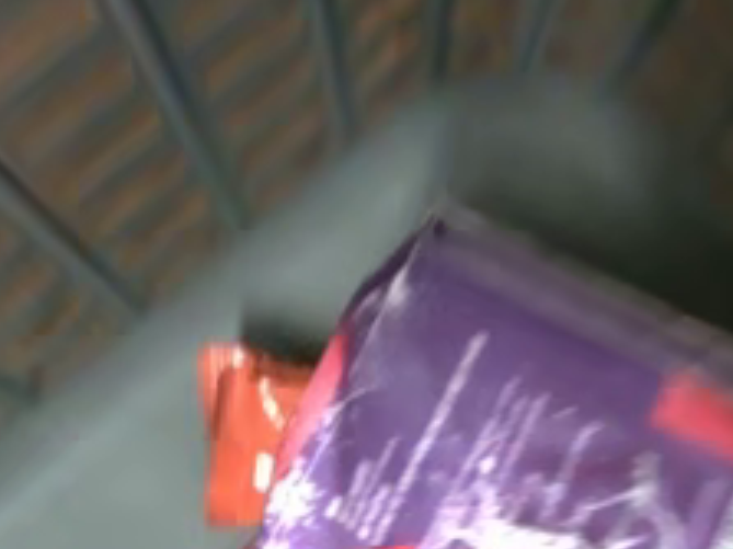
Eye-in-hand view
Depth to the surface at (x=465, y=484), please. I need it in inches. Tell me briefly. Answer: I'd say 8.7 inches.
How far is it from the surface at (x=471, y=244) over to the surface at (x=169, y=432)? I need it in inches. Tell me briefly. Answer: I'd say 4.3 inches.
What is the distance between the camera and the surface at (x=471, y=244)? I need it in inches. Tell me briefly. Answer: Looks like 9.2 inches.
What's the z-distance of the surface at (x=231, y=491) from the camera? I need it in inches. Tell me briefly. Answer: The camera is 11.3 inches from the surface at (x=231, y=491).
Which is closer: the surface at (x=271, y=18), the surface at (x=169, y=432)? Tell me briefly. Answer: Closer: the surface at (x=271, y=18)
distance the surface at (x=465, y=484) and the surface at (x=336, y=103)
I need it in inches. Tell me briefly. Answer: ~4.0 inches
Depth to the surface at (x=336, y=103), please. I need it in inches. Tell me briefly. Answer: About 10.6 inches.
